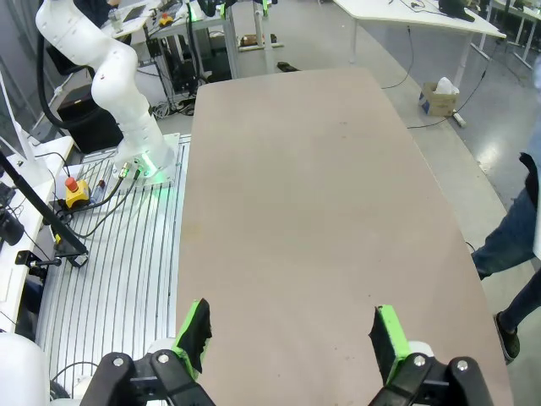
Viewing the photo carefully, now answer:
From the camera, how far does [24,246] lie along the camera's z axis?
69.0cm

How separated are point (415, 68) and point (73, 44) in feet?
10.60

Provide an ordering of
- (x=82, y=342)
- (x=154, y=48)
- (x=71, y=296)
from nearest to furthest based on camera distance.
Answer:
(x=82, y=342), (x=71, y=296), (x=154, y=48)

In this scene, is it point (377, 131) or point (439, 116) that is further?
point (439, 116)

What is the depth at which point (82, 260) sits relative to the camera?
2.494 feet

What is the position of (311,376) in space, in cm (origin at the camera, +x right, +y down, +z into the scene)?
(6.9, 26.6, 44.7)

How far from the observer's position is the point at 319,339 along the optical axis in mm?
483

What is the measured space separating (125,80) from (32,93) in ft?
12.99

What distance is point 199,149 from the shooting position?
2.588 ft

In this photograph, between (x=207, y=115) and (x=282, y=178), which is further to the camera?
(x=207, y=115)

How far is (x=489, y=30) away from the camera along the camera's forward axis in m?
1.41

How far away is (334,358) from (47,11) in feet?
3.09

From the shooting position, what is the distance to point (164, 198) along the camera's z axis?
88.4 centimetres

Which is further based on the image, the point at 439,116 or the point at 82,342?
the point at 439,116

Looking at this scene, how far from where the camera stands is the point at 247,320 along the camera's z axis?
1.694 ft

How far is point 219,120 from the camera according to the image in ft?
2.81

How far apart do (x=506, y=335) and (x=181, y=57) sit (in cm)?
341.1

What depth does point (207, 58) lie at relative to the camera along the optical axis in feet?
9.23

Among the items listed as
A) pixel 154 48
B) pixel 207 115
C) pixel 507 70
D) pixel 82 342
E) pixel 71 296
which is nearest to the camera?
pixel 82 342

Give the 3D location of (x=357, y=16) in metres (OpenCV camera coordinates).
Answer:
(0.493, -1.124, 1.395)

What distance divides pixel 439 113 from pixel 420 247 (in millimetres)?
2238

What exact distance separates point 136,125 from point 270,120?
1.296 ft

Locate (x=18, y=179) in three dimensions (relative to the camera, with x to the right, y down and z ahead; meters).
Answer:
(-0.497, -0.071, 0.445)
